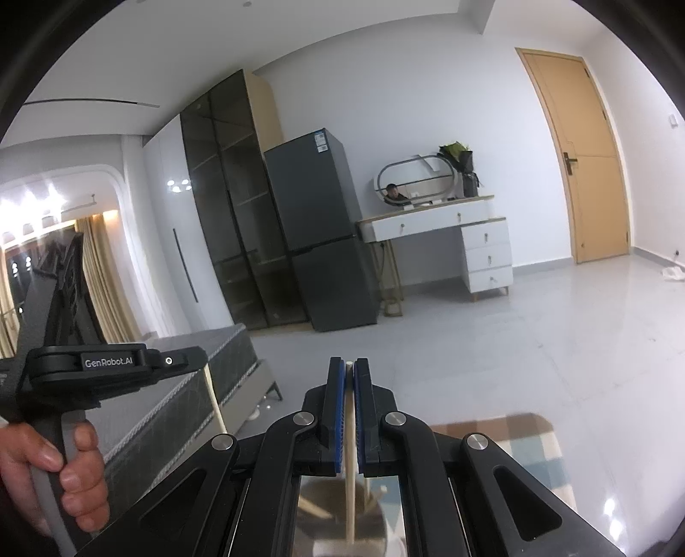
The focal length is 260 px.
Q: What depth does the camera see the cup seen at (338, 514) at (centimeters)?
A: 22.2
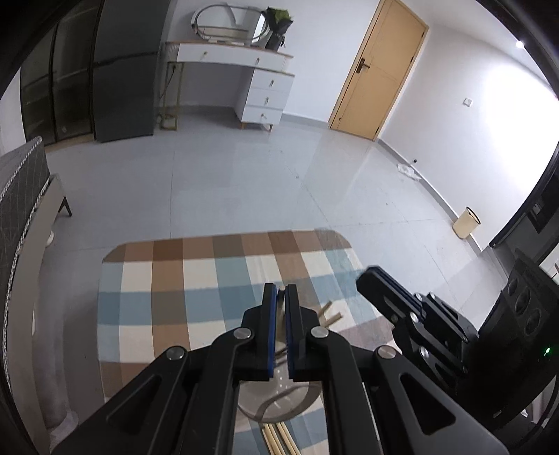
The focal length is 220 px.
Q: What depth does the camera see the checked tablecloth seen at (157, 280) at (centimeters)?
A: 34.4
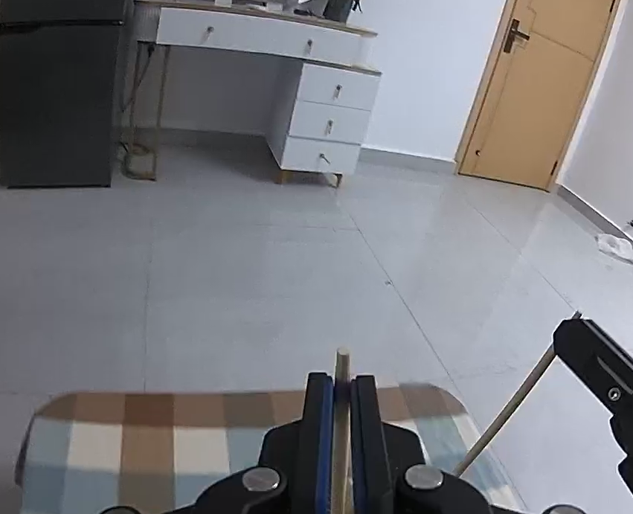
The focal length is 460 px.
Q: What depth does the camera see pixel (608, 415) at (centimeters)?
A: 115.8
